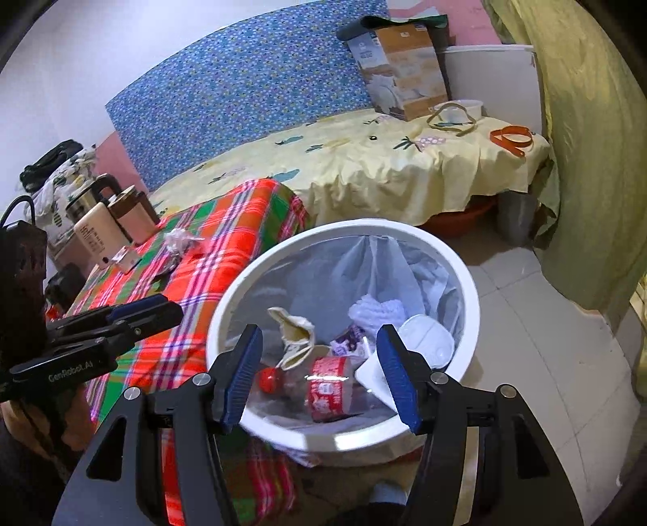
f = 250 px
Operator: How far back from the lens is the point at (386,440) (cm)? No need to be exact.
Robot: From where the picture was taken, the point at (386,440) is about 11cm away.
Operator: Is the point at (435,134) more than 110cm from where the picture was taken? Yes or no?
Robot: no
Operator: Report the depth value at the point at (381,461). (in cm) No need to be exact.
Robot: Looking through the camera, the point at (381,461) is about 16cm away.
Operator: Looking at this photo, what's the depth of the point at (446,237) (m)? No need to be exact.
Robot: The depth of the point at (446,237) is 0.90m.
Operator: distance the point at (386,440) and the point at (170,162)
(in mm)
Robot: The segment joining the point at (386,440) and the point at (170,162) has a length of 1808mm.
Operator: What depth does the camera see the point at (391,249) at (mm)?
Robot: The point at (391,249) is at a depth of 270mm.
